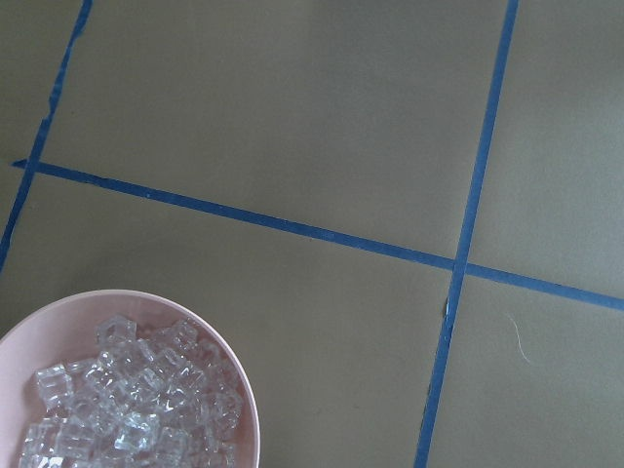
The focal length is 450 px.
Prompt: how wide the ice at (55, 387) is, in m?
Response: 0.025 m

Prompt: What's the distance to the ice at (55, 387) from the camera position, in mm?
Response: 347 mm

